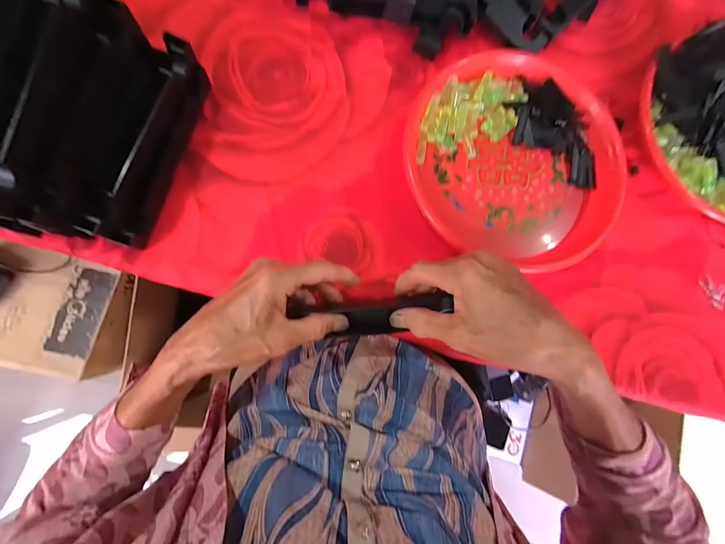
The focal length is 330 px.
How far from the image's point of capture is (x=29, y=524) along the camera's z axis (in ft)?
0.71

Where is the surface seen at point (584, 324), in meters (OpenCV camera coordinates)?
(0.253, 0.059, 0.377)

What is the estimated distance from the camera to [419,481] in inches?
10.33

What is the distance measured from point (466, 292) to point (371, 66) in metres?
0.31

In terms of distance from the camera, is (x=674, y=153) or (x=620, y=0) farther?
(x=620, y=0)

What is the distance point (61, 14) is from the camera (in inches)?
9.69

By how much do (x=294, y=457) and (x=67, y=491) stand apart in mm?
169

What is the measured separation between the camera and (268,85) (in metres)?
0.38

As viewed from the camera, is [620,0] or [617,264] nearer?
[617,264]

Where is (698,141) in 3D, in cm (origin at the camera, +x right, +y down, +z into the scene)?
(38.2, -14.9, 37.6)

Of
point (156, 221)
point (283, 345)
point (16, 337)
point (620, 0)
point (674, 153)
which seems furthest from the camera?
point (16, 337)

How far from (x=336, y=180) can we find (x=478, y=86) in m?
0.20

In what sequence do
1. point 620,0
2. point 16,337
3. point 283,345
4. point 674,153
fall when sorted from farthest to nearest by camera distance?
point 16,337 > point 620,0 > point 674,153 > point 283,345

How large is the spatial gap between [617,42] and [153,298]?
2.679 feet

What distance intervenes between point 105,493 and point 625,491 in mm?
404

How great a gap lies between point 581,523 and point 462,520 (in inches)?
6.23

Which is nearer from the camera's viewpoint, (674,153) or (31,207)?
(31,207)

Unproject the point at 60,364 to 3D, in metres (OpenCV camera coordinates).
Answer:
(-0.548, 0.167, 0.599)

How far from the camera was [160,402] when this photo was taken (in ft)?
0.80

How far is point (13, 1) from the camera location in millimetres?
234

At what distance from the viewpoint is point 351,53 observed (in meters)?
0.39

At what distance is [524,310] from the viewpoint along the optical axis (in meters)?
0.21

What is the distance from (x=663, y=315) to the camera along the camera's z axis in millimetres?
390
